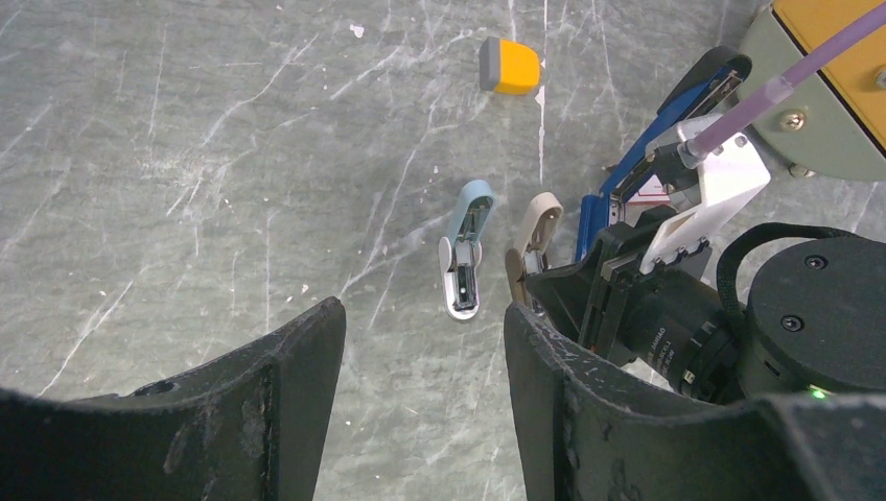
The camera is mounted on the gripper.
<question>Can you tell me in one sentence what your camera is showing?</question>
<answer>My two black gripper fingers are over a grey marbled surface with a few staplers and a small yellow and grey object, and a black robotic device reaches in from the right.</answer>
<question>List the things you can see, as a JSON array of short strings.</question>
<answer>["light blue and white stapler", "beige and brown stapler", "larger blue and black stapler", "small yellow and grey object", "black robotic device", "translucent purple rod", "yellow and green equipment", "black gripper fingers", "grey marbled surface"]</answer>
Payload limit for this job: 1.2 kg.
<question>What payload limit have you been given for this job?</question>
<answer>1.2 kg</answer>
<question>Work out how far the gripper fingertips are from the light blue stapler at (x=465, y=251).</question>
<answer>The light blue stapler at (x=465, y=251) is 20.8 cm away.</answer>
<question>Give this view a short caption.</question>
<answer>Staplers on a grey marbled surface</answer>
